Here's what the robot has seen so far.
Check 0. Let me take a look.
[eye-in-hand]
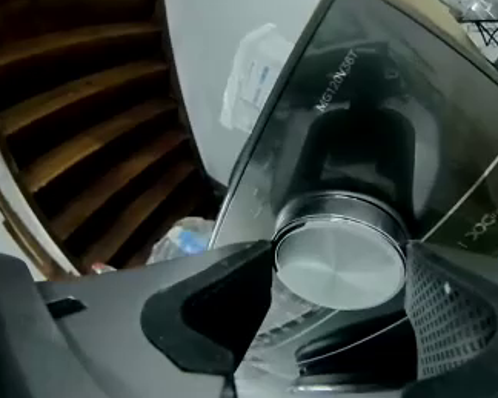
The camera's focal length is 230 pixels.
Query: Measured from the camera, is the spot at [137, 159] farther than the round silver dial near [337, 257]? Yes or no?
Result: yes
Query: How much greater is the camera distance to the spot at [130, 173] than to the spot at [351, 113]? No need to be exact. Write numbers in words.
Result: one hundred forty-five centimetres
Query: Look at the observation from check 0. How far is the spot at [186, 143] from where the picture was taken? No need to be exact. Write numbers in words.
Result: one hundred ninety-three centimetres
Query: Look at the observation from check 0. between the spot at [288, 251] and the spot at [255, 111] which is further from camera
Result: the spot at [255, 111]
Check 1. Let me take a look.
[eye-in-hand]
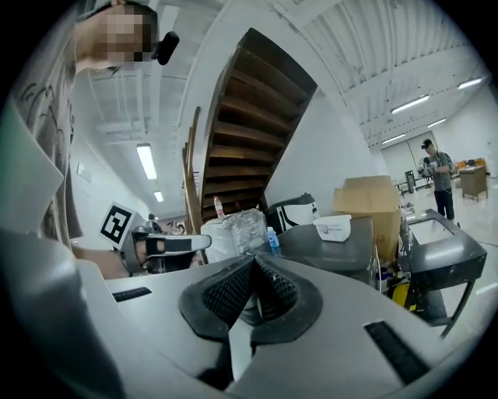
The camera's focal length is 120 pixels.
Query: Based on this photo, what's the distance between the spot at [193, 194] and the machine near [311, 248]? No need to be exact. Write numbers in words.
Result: one hundred sixty-nine centimetres
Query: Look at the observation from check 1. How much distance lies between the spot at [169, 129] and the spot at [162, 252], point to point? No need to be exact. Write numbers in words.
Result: one hundred eighty-two centimetres
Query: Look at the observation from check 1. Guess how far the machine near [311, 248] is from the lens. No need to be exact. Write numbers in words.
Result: forty-five centimetres
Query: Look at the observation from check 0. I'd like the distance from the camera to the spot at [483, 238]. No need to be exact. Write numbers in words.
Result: eight centimetres
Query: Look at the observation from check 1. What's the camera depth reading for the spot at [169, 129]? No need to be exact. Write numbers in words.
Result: one hundred twenty-six centimetres
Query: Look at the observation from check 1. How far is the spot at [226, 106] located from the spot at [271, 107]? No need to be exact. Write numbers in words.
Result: sixty-three centimetres
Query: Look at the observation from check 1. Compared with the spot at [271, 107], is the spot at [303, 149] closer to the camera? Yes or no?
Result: no
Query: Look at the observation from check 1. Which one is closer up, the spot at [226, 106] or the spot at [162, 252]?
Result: the spot at [162, 252]
